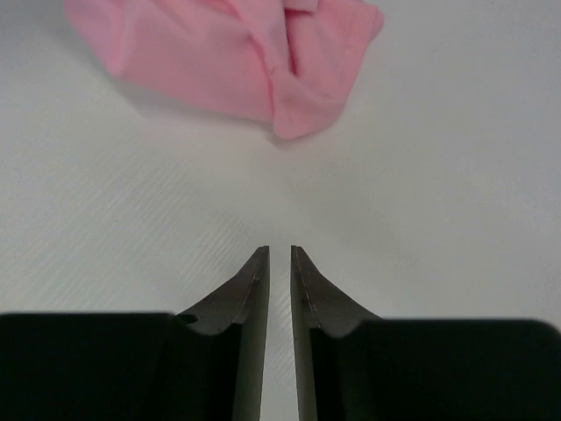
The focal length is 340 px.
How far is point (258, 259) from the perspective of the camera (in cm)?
12.8

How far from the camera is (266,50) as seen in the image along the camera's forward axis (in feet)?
0.788

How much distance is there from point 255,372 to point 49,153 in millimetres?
249

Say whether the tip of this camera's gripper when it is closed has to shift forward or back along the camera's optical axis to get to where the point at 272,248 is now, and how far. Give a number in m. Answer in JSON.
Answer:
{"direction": "forward", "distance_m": 0.107}

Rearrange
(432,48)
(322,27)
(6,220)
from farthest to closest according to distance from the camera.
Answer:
(432,48), (322,27), (6,220)

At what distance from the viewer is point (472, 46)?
1.015ft

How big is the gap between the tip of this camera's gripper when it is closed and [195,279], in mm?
118

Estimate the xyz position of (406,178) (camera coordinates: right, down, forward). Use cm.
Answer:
(10.2, -3.0, 27.8)

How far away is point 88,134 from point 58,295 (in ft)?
0.390

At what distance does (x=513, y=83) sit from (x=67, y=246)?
395 millimetres

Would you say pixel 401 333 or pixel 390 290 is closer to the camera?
pixel 401 333

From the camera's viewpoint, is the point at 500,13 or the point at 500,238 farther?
the point at 500,13

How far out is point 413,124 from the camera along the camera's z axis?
0.944ft

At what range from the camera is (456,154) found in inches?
11.31

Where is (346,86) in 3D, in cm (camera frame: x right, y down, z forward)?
(5.3, -10.5, 27.8)

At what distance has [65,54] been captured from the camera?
268 millimetres

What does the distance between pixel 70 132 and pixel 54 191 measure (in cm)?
4.7

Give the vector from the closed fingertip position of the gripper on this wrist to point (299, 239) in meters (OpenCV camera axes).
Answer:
(0.015, 0.001, 0.110)

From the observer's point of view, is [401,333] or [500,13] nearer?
[401,333]

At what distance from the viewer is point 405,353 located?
3.1 cm

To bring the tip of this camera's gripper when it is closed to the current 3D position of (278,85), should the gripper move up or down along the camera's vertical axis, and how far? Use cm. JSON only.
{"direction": "up", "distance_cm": 10.9}

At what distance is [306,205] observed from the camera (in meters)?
0.265

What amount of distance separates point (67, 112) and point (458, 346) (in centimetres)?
30.4

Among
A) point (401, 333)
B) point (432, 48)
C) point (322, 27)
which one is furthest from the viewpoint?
point (432, 48)

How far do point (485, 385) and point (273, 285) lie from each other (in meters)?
0.226

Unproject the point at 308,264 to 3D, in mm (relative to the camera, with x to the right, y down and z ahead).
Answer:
(10, 17, 121)

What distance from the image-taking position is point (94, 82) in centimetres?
26.6
